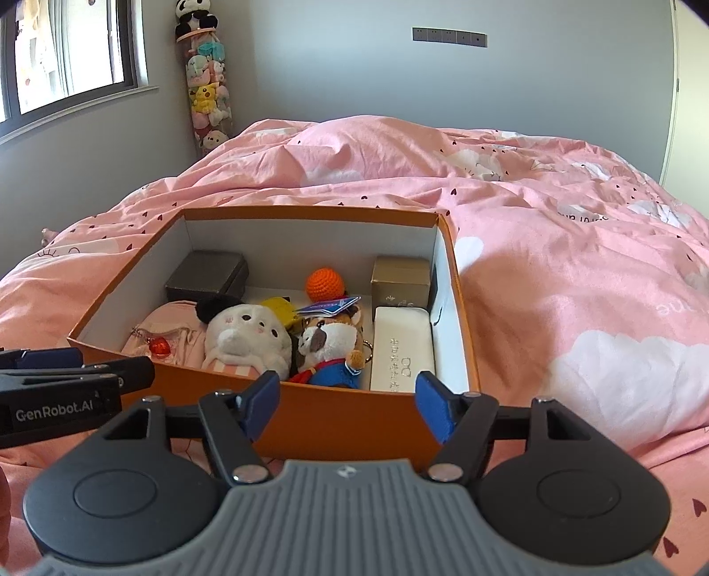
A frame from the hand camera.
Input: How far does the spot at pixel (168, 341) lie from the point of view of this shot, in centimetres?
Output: 26.9 centimetres
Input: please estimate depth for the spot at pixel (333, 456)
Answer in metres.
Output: 0.223 metres
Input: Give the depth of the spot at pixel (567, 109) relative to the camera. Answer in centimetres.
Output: 146.4 centimetres
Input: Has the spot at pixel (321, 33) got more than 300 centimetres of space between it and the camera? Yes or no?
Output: No
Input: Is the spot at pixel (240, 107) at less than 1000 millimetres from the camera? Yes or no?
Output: No
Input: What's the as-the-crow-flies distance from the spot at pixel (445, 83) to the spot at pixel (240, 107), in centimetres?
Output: 131.2 centimetres
